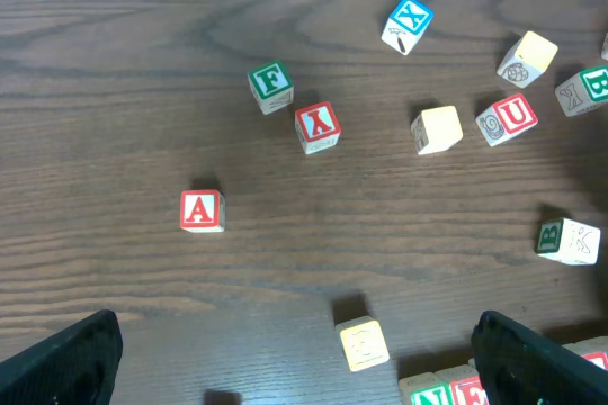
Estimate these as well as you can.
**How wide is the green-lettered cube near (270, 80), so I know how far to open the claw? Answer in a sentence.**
In reality, the green-lettered cube near (270, 80) is 3.4 cm wide.

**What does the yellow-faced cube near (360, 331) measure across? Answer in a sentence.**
The yellow-faced cube near (360, 331) has a width of 3.0 cm.

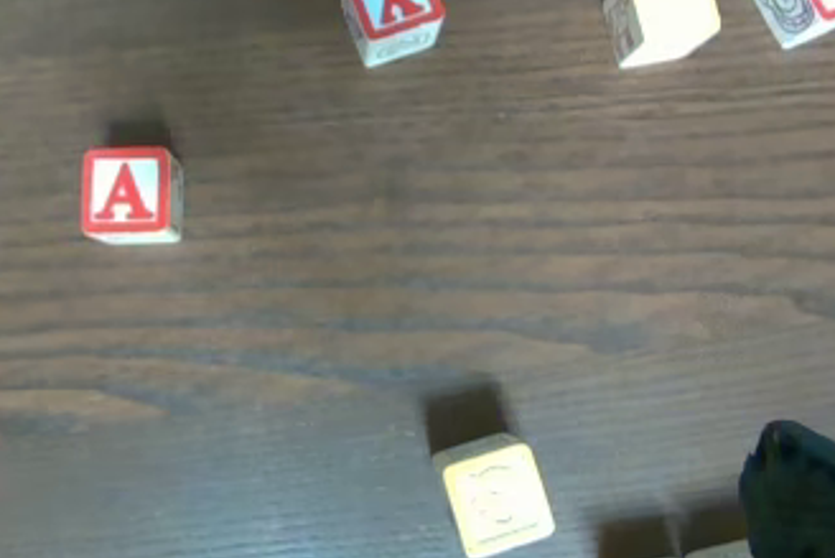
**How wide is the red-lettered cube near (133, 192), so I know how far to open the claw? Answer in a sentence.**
In reality, the red-lettered cube near (133, 192) is 3.4 cm wide.

